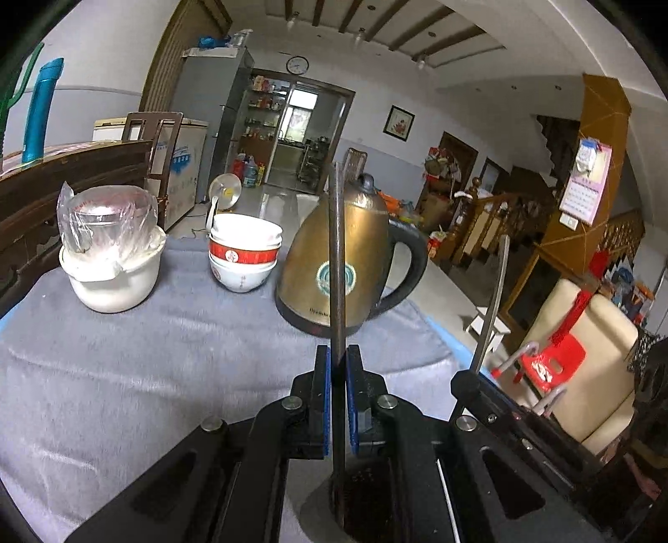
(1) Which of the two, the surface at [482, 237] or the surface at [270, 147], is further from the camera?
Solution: The surface at [270, 147].
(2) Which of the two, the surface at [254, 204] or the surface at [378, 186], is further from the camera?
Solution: The surface at [378, 186].
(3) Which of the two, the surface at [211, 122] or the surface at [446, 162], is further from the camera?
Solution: The surface at [446, 162].
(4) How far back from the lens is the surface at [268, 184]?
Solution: 4.18 m.
